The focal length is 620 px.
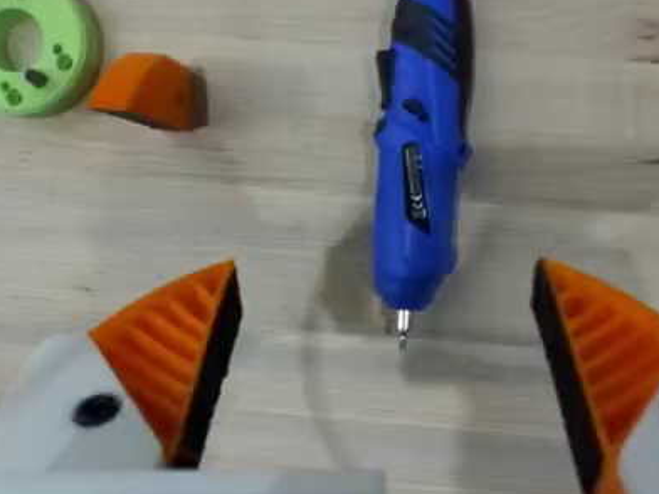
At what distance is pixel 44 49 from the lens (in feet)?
1.263

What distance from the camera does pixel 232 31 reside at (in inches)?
15.31

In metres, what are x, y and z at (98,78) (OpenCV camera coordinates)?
(-0.146, -0.108, 0.404)

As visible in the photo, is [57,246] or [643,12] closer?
[643,12]

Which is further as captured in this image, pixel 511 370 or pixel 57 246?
pixel 57 246

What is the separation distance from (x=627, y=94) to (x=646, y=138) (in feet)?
0.094

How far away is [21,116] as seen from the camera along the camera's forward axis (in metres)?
0.405

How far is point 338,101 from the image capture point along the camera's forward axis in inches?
15.08

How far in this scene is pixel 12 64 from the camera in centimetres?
40.7

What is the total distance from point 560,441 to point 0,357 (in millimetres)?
368

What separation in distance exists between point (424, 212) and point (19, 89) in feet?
0.844

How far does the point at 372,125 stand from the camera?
0.381m

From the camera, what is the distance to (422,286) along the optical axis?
34.4 cm

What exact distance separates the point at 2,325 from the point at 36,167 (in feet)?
0.351

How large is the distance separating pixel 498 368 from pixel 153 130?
0.265 m

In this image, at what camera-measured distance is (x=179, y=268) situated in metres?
0.404

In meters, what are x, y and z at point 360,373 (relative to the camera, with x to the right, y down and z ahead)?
(0.020, 0.081, 0.393)

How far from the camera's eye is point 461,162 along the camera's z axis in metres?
0.348

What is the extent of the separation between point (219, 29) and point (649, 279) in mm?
309

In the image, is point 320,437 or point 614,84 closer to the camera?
point 614,84

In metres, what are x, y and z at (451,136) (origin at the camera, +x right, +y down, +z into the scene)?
(0.068, -0.062, 0.340)
